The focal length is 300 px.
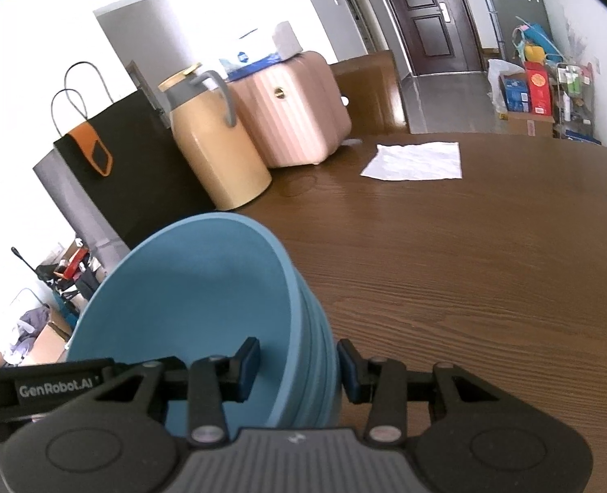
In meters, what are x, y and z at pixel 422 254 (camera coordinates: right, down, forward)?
(0.144, 0.007, 0.345)

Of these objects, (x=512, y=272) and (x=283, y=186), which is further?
(x=283, y=186)

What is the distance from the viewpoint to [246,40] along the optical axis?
476 millimetres

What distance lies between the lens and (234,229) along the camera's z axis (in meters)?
0.14

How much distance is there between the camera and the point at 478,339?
236 mm

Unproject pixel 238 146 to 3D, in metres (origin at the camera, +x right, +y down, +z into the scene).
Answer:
(-0.133, -0.207, 0.590)

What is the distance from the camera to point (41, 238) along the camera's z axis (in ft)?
5.98

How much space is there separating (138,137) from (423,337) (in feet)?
1.85

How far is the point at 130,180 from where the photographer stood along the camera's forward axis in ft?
1.51

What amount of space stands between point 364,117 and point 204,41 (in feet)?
10.50

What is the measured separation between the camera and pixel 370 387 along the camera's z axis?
8.7cm

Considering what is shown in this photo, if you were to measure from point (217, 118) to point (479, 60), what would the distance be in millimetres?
4747

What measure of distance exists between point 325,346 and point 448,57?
511.7 cm

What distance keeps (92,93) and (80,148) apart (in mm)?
2621

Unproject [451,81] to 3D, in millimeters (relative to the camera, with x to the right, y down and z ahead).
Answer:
(2099, -2406, 3465)

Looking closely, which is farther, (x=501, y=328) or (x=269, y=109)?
(x=269, y=109)

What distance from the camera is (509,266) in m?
0.28

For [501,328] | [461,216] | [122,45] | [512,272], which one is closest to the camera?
[501,328]

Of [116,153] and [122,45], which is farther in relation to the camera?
[122,45]

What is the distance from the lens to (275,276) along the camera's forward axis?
5.52 inches

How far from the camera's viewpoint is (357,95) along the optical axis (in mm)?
761

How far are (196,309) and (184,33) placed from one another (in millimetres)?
4007

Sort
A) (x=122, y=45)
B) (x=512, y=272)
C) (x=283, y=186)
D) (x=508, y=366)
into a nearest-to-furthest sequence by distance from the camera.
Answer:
(x=508, y=366) → (x=512, y=272) → (x=283, y=186) → (x=122, y=45)
